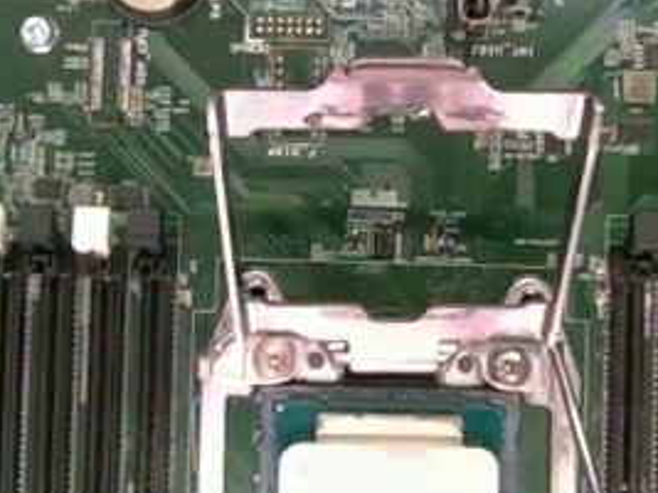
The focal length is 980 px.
camera to the point at x=306, y=166 distance pls
[A] 0.079 metres [B] 0.050 metres [C] 0.126 metres [D] 0.200 metres
Answer: [D]
the depth at the metal-framed socket at x=230, y=444?
[A] 0.726 metres [B] 0.104 metres [C] 0.199 metres [D] 0.380 metres
Answer: [C]
In this picture, how far from the camera is the cpu at x=385, y=476?
[A] 0.454 metres [B] 0.698 metres [C] 0.192 metres [D] 0.296 metres
Answer: [C]
Is the point at x=348, y=430 less than 0.1 metres from the camera?
[A] No [B] Yes
Answer: [A]
